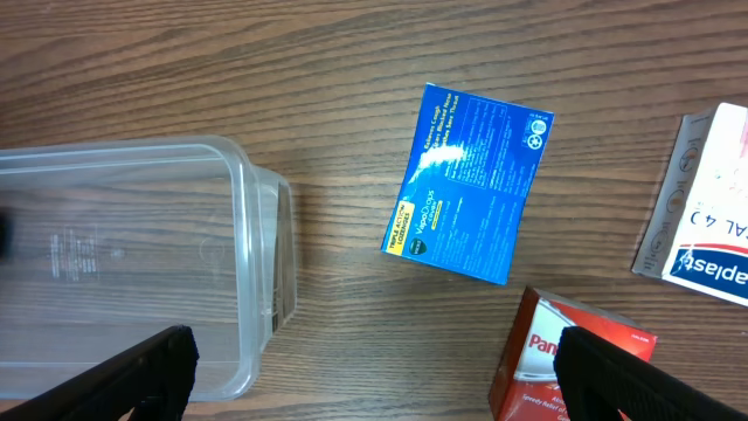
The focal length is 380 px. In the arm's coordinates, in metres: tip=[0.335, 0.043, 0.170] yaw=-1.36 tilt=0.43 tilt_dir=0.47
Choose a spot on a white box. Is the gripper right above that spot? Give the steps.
White box: pixel (692, 255)
Where the gripper would land: (399, 259)
Offset right in the picture ≈ 0.166 m
Offset up in the picture ≈ 0.008 m
Picture right, in the arm's axes = (cos(yaw), sin(yaw)) = (cos(-1.36), sin(-1.36)) = (0.209, -0.978)
Picture up, in the arm's axes = (-sin(yaw), cos(yaw)) = (0.978, 0.209)
Move = offset right × picture right + offset up × picture up = 0.166 × (0.209, -0.978) + 0.008 × (0.978, 0.209) = (0.043, -0.161) m
Target = tip + move = (0.335, 0.043) + (0.043, -0.161) = (0.378, -0.118) m
Length of the move = √(0.043² + (-0.161)²) = 0.167 m
Lined up (within 0.02 m)? 0.167 ≥ 0.02, so no
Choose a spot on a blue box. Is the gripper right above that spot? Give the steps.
Blue box: pixel (482, 135)
Where the gripper would land: (399, 259)
Offset right in the picture ≈ 0.052 m
Offset up in the picture ≈ 0.079 m
Picture right, in the arm's axes = (cos(yaw), sin(yaw)) = (cos(-1.36), sin(-1.36)) = (0.209, -0.978)
Picture up, in the arm's axes = (-sin(yaw), cos(yaw)) = (0.978, 0.209)
Move = offset right × picture right + offset up × picture up = 0.052 × (0.209, -0.978) + 0.079 × (0.978, 0.209) = (0.088, -0.034) m
Target = tip + move = (0.335, 0.043) + (0.088, -0.034) = (0.423, 0.009) m
Length of the move = √(0.088² + (-0.034)²) = 0.094 m
Lined up (within 0.02 m)? 0.094 ≥ 0.02, so no
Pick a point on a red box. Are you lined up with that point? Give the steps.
Red box: pixel (526, 392)
Where the gripper would land: (399, 259)
Offset right in the picture ≈ 0.080 m
Offset up in the picture ≈ -0.080 m
Picture right, in the arm's axes = (cos(yaw), sin(yaw)) = (cos(-1.36), sin(-1.36)) = (0.209, -0.978)
Picture up, in the arm's axes = (-sin(yaw), cos(yaw)) = (0.978, 0.209)
Move = offset right × picture right + offset up × picture up = 0.080 × (0.209, -0.978) + (-0.080) × (0.978, 0.209) = (-0.062, -0.095) m
Target = tip + move = (0.335, 0.043) + (-0.062, -0.095) = (0.273, -0.052) m
Length of the move = √((-0.062)² + (-0.095)²) = 0.113 m
Lined up (within 0.02 m)? 0.113 ≥ 0.02, so no
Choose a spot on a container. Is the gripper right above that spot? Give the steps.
Container: pixel (146, 243)
Where the gripper would land: (399, 259)
Offset right in the picture ≈ -0.203 m
Offset up in the picture ≈ 0.003 m
Picture right, in the arm's axes = (cos(yaw), sin(yaw)) = (cos(-1.36), sin(-1.36)) = (0.209, -0.978)
Picture up, in the arm's axes = (-sin(yaw), cos(yaw)) = (0.978, 0.209)
Move = offset right × picture right + offset up × picture up = -0.203 × (0.209, -0.978) + 0.003 × (0.978, 0.209) = (-0.039, 0.199) m
Target = tip + move = (0.335, 0.043) + (-0.039, 0.199) = (0.296, 0.242) m
Length of the move = √((-0.039)² + 0.199²) = 0.203 m
Lined up (within 0.02 m)? 0.203 ≥ 0.02, so no
